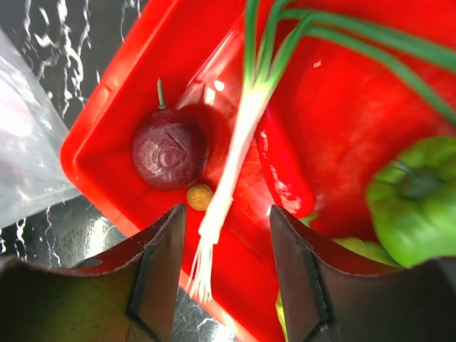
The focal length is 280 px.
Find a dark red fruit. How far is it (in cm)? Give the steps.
Position in the image: (169, 152)
Edges: (138, 125), (199, 176)
Size in pixels = √((199 − 138)² + (176 − 125)²) = 80 px
Real size ≈ 5.7 cm
Depth = focal length × real size / size in pixels = 280 × 5.7 / 80 = 19.9 cm
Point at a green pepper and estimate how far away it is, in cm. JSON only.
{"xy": [410, 197], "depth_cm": 16.0}
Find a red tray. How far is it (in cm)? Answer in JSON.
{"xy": [186, 43], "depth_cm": 17.6}
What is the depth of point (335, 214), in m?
0.229
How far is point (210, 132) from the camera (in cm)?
23.3
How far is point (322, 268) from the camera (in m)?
0.067
